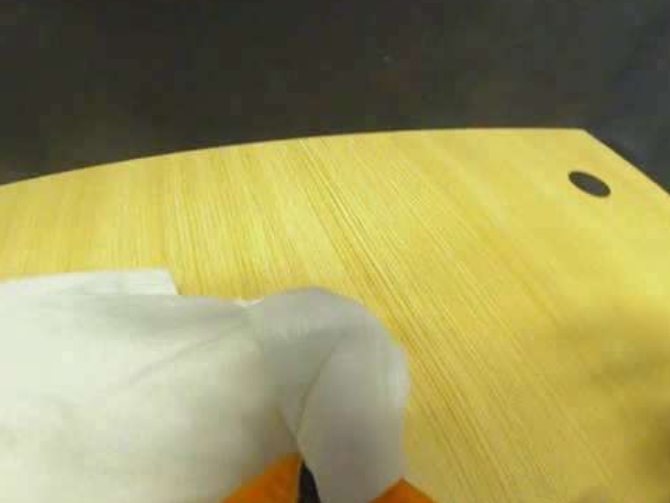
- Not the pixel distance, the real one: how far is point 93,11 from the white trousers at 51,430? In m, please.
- 0.320 metres or so.
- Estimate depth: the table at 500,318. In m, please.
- 0.288 metres or so.
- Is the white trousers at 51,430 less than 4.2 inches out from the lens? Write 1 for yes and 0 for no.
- 0
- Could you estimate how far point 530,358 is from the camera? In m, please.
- Roughly 0.262 metres from the viewpoint.
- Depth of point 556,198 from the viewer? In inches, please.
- Its depth is about 15.8 inches.
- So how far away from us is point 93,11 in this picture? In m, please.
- About 0.258 metres.
